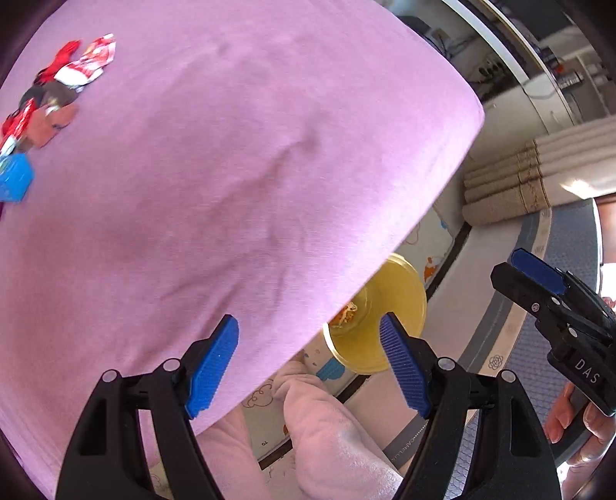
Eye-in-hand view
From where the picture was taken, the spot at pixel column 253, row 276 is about 199 millimeters away.
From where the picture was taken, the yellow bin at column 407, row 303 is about 605 millimeters away.
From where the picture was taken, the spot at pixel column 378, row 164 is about 236 millimeters away.
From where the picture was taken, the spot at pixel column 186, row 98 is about 189 millimeters away.
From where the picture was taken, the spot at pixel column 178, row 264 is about 185 millimeters away.
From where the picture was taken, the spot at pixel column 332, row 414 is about 440 millimeters away.
